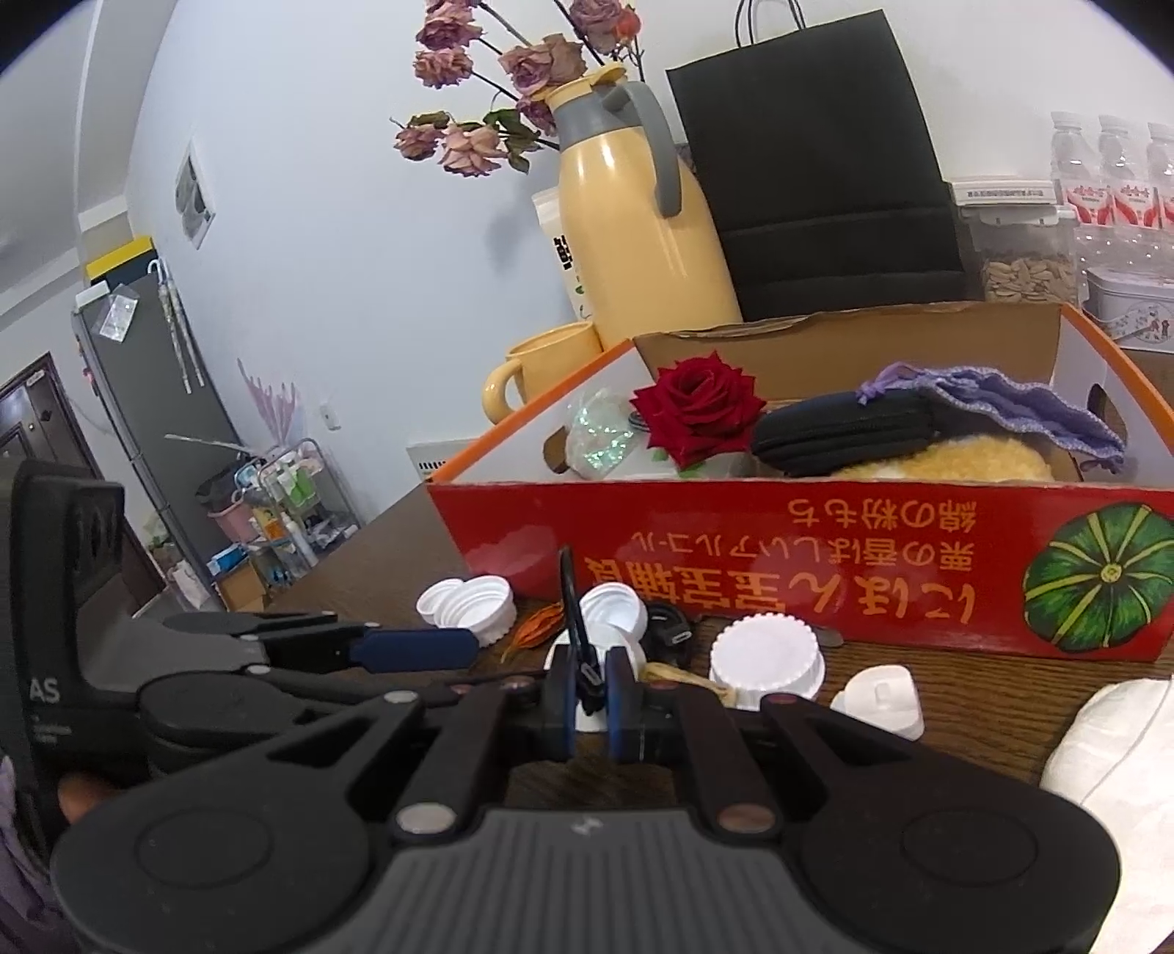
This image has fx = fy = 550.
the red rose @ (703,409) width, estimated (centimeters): 5.1
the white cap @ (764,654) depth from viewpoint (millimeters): 173
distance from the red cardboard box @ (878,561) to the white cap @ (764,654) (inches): 1.9
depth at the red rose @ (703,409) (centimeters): 22.7
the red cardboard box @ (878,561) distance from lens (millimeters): 155
